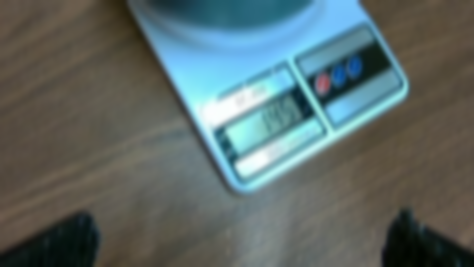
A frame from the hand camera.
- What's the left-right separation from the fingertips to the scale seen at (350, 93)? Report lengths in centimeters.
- Right 7.2 centimetres
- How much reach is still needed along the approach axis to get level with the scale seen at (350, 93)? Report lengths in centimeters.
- 13.1 centimetres
